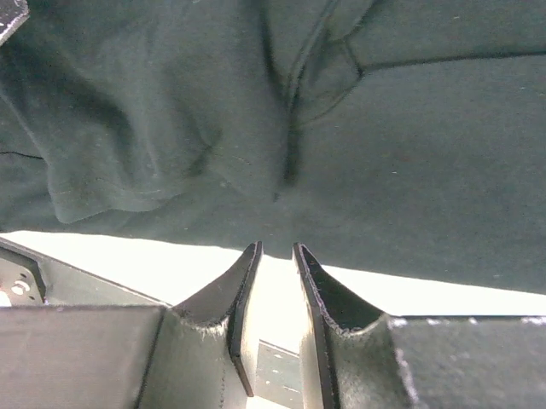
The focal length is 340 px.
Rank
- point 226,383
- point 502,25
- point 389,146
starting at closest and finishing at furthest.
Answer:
point 226,383
point 502,25
point 389,146

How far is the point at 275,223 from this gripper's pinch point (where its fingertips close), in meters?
0.046

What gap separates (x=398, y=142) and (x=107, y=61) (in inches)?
5.24

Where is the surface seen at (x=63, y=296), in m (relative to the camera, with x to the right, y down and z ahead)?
(-0.212, 0.086, 0.326)

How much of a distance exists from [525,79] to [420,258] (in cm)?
9.9

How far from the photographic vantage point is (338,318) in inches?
2.75

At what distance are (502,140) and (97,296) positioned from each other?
331 mm

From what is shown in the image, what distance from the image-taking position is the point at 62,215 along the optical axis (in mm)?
194

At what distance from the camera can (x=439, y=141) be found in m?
0.145

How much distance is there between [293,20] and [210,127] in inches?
2.25

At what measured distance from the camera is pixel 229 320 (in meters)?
0.069

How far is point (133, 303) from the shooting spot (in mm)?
302

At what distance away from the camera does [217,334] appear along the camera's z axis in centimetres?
5.4

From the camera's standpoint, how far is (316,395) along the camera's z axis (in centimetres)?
7.3

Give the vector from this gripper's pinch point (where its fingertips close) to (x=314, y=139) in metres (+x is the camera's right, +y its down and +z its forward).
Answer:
(0.017, -0.051, 0.007)

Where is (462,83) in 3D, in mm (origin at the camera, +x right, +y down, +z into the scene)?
(71, -49, 129)

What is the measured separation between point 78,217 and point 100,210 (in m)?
0.013

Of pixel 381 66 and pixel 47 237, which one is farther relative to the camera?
pixel 47 237

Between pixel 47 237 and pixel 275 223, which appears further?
pixel 47 237

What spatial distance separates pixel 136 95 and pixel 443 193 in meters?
0.150

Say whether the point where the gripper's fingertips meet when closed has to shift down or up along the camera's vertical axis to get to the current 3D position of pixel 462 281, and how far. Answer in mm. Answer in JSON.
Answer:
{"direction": "down", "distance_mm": 23}

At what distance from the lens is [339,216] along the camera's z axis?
17.9 cm

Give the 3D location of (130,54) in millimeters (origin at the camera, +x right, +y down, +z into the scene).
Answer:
(-63, -65, 139)

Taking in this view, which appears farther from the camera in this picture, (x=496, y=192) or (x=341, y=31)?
(x=496, y=192)

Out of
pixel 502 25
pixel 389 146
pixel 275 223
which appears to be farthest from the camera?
pixel 275 223

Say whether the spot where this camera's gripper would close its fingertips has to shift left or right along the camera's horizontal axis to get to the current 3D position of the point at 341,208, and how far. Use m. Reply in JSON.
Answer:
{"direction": "right", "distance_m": 0.033}

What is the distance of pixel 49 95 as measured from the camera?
162 millimetres
